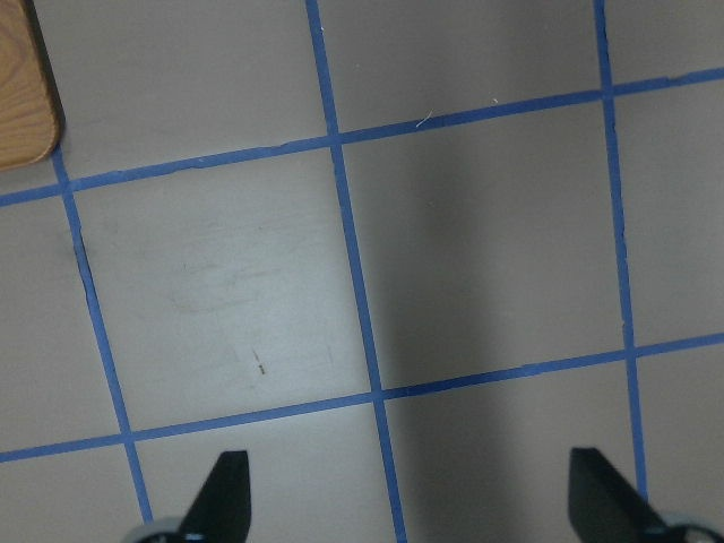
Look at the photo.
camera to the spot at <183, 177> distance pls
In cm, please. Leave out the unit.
45.8
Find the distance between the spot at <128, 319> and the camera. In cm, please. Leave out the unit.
47.8
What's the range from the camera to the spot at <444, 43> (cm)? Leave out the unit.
44.5
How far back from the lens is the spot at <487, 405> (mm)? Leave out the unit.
496
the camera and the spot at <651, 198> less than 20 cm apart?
no
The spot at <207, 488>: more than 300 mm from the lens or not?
no
